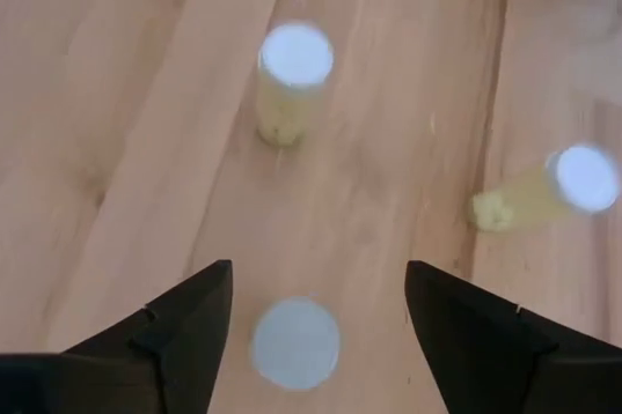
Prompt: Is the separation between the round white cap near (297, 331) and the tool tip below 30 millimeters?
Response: Yes

